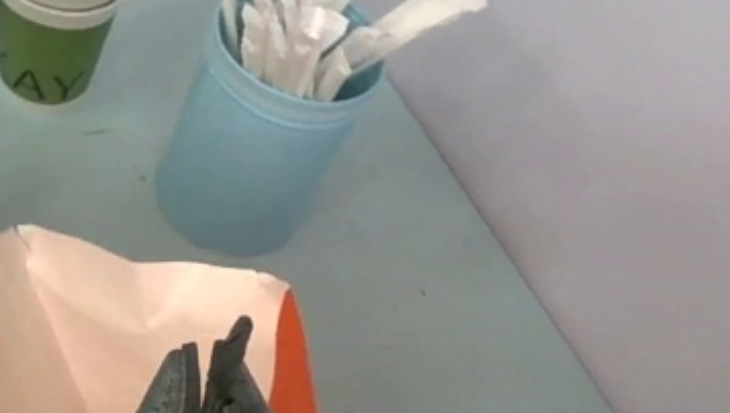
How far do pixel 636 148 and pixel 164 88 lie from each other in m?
0.335

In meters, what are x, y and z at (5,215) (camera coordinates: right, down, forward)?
(-0.235, 0.005, 0.547)

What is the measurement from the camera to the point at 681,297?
607 millimetres

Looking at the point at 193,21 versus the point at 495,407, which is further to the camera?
the point at 193,21

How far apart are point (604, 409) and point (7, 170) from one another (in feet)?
1.489

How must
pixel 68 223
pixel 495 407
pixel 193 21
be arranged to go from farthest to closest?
pixel 193 21, pixel 495 407, pixel 68 223

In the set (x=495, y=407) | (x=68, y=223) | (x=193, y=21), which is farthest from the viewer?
(x=193, y=21)

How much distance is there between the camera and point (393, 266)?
2.159ft

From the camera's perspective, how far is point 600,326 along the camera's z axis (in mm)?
663

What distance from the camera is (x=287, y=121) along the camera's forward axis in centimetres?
50.3

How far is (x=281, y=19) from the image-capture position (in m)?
0.451

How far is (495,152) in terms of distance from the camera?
70.4cm

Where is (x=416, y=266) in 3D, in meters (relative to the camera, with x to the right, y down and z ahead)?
(0.035, 0.045, 0.668)

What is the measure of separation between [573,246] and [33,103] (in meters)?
0.399

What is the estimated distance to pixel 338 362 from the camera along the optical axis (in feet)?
1.937

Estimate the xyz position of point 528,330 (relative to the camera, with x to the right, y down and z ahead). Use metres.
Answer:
(0.117, 0.092, 0.676)

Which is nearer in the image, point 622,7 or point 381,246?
point 622,7

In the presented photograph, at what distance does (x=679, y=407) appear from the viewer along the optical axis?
62.5cm

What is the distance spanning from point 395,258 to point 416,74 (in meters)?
0.171

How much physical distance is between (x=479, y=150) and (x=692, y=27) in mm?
191

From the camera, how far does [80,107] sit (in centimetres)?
62.5

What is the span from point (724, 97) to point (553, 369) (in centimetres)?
22.1

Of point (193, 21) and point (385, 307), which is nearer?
point (385, 307)
